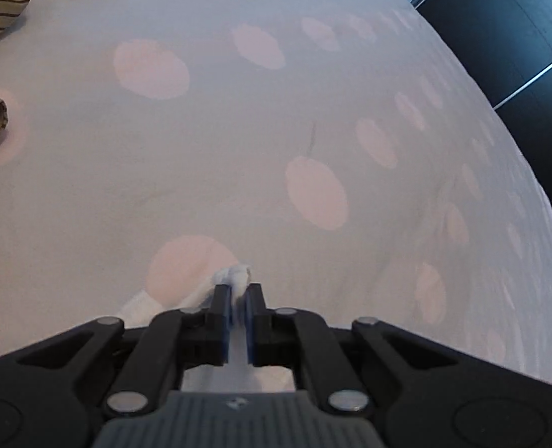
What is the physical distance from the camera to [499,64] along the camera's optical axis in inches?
61.77

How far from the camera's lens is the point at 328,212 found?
0.334 meters

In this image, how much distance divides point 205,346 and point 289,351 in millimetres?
21

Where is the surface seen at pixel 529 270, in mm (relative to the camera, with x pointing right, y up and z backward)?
(507, -98, -624)

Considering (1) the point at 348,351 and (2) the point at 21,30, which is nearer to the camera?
(1) the point at 348,351

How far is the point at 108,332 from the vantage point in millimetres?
80

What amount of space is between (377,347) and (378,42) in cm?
64.7

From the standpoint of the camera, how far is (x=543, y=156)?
1.610m

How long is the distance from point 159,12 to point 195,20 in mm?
40

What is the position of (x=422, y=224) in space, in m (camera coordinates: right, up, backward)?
(0.174, -0.002, -0.425)

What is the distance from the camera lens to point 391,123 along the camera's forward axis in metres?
0.481

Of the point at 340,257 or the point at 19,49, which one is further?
the point at 340,257

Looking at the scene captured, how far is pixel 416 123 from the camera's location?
1.755 ft

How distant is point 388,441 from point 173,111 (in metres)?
0.277

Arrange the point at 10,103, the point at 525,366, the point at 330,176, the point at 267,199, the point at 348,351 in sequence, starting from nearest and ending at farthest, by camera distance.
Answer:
the point at 348,351
the point at 10,103
the point at 267,199
the point at 330,176
the point at 525,366

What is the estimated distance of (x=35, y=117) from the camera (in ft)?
0.683

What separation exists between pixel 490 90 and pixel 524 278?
1491 mm

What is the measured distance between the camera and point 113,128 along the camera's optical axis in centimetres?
24.2

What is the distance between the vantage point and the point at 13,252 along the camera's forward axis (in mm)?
173

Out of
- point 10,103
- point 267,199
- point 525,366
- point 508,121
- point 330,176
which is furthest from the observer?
point 508,121

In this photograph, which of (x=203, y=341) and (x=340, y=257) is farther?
(x=340, y=257)

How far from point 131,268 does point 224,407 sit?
0.176m

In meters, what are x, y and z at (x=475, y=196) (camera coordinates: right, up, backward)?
(0.337, 0.042, -0.571)
